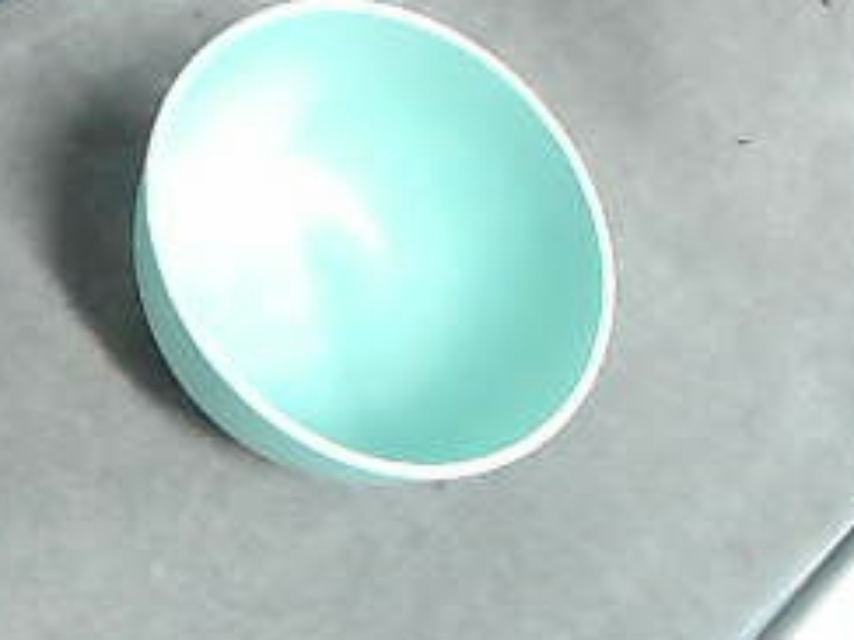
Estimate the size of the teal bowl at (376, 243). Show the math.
True size: about 11.8 cm
Opposite edges: (372, 1), (372, 480)
Size in pixels = 480 - 1 = 479 px
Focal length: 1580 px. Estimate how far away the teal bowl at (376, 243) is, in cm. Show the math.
Depth = focal length * true size / size in pixels = 1580 * 11.8 / 479 = 38.9 cm
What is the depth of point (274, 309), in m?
0.414
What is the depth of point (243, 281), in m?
0.412
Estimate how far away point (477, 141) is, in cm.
40.4
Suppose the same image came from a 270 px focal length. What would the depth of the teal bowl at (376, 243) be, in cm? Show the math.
Depth = focal length * true size / size in pixels = 270 * 11.8 / 479 = 6.7 cm
